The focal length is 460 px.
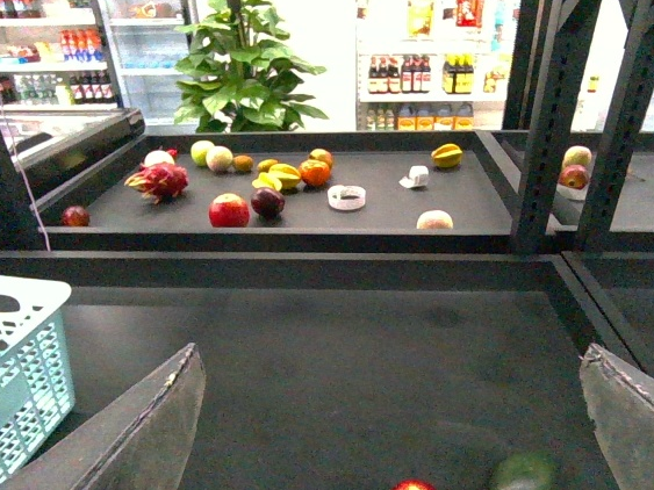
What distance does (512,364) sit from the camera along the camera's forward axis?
696mm

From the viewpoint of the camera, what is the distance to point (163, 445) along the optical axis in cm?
8.1

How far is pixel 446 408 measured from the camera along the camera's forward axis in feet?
2.075

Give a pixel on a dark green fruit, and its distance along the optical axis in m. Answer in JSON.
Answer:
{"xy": [522, 481], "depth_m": 0.482}

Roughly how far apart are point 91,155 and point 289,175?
58.9cm

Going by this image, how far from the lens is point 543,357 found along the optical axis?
0.706 metres

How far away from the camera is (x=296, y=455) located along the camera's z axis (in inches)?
22.99

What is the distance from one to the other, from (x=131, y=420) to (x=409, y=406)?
61.4 centimetres

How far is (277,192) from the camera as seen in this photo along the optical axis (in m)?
1.183

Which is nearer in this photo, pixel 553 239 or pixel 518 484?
pixel 518 484

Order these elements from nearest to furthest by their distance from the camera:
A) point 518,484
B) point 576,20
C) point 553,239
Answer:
1. point 518,484
2. point 576,20
3. point 553,239

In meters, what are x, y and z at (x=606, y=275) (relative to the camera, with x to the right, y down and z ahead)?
(0.538, 0.059, 0.862)

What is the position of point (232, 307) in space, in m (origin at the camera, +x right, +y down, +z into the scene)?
(-0.172, 0.114, 0.853)

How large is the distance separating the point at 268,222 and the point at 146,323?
425 millimetres

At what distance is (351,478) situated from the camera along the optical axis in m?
0.551

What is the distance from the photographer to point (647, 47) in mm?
708

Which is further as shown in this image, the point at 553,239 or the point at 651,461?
the point at 553,239

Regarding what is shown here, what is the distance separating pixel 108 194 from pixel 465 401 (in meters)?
1.134
